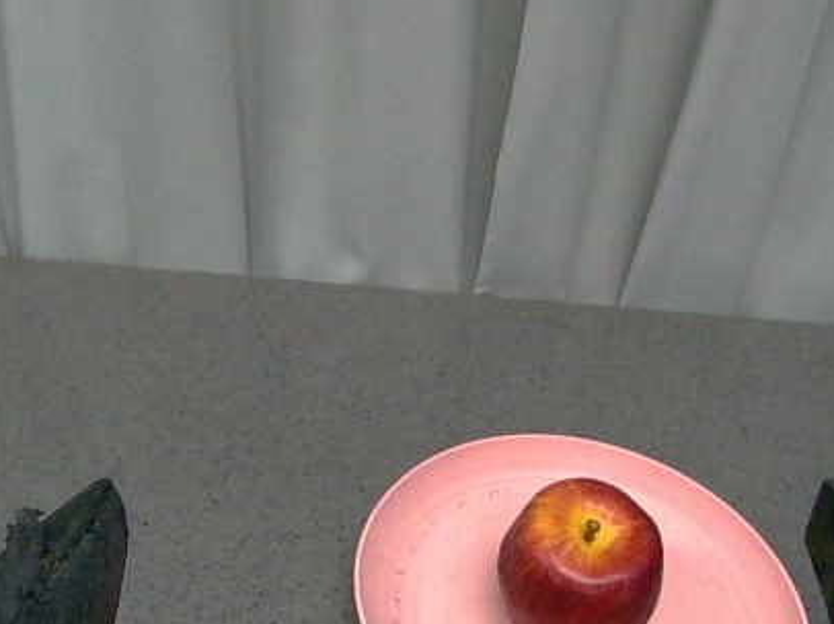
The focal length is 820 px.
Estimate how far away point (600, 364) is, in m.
0.644
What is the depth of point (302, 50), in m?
0.629
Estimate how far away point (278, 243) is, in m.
0.728
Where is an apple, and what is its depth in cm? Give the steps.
Position in the image: (582, 549)
Edge pixels: (515, 524), (651, 615)
Span in the image = √((651 − 515)² + (615 − 524)²) = 164 px
True span ≈ 7.4 cm
Distance = focal length × true span ÷ span in the image = 820 × 7.4 ÷ 164 = 37.0 cm
